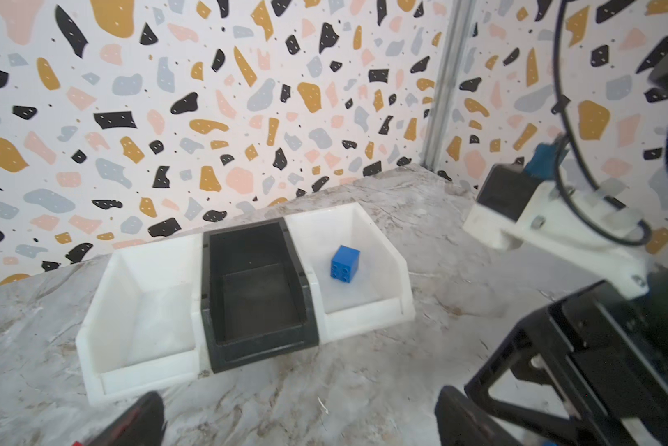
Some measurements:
How far should you strafe to line up with the single blue cube lego, in cm? Answer: Right by 7.2 cm
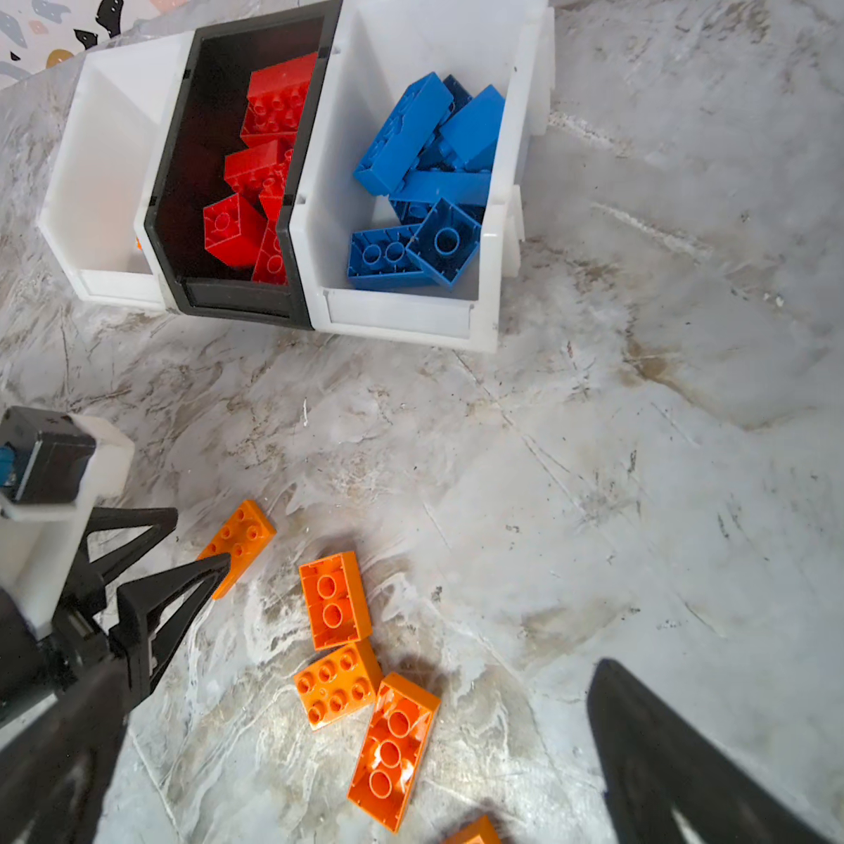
How far should you strafe to line up with the bins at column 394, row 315, in cm? Answer: Right by 2.5 cm
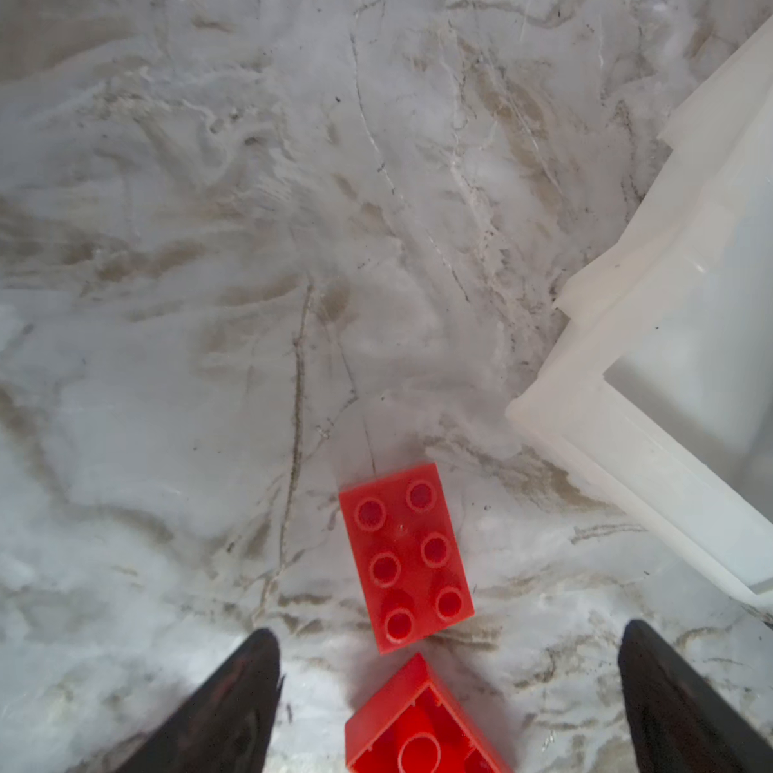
How far should you strafe to line up with the red six-stud brick at column 405, row 556, in cm? Answer: Left by 1.2 cm
